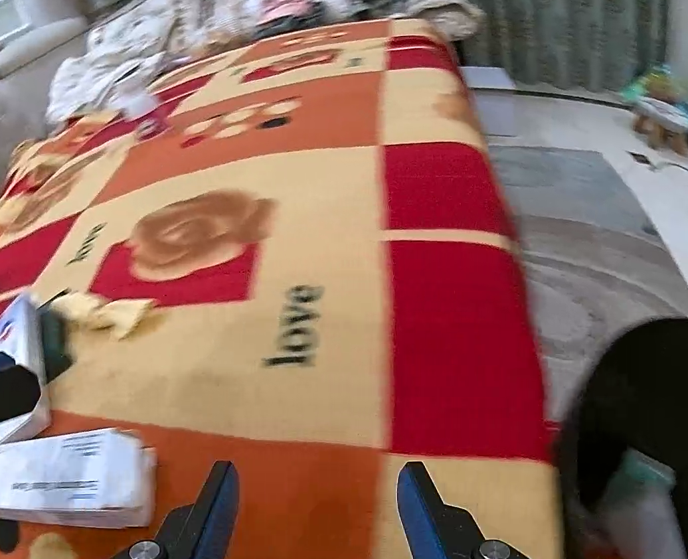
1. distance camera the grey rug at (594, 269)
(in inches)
Its depth is about 33.5 inches.
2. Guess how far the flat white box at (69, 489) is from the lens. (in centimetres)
14.3 centimetres, roughly.
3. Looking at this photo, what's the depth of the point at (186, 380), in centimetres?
The point at (186, 380) sits about 20.3 centimetres away.
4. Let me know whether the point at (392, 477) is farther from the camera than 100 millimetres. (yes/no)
yes
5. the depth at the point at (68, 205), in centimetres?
That's 44.5 centimetres.
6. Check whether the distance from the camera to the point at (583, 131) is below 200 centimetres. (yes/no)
yes
